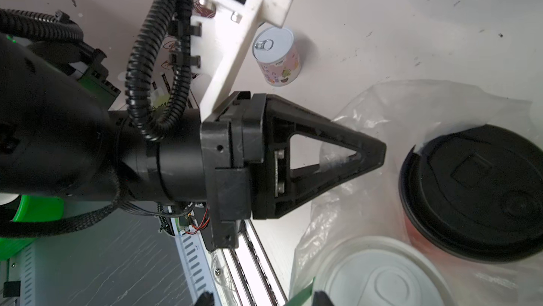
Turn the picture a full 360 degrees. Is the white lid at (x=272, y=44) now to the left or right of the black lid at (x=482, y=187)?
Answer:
left
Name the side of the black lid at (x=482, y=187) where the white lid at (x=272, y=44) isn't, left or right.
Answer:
right
